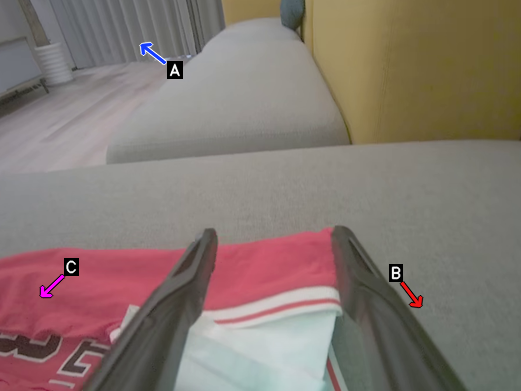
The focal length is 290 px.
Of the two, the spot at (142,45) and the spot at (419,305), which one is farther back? spot at (142,45)
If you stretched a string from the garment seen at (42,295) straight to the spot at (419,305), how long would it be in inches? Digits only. 11.6
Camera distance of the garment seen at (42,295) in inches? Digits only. 8.9
